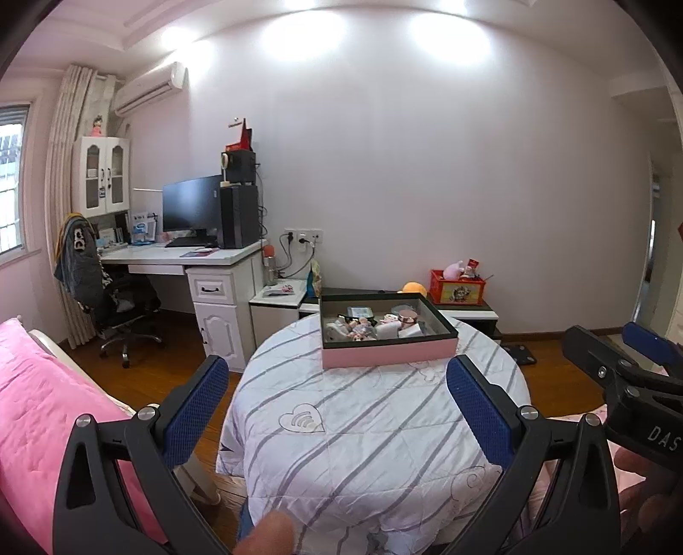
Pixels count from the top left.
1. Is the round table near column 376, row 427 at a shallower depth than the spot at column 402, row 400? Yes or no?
Yes.
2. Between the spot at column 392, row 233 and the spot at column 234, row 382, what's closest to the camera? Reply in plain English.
Of the spot at column 392, row 233 and the spot at column 234, row 382, the one in front from the camera's view is the spot at column 234, row 382.
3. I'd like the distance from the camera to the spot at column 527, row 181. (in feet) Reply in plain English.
The spot at column 527, row 181 lies at roughly 4.6 feet from the camera.
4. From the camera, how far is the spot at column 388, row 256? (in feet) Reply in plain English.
The range from the camera to the spot at column 388, row 256 is 5.5 feet.
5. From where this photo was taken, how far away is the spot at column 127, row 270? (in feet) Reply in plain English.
The spot at column 127, row 270 appears at a camera distance of 4.7 feet.
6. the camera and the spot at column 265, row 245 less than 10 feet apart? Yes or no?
Yes.
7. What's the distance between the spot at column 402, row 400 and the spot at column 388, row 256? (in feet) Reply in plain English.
Between the spot at column 402, row 400 and the spot at column 388, row 256, the distance is 4.5 feet.
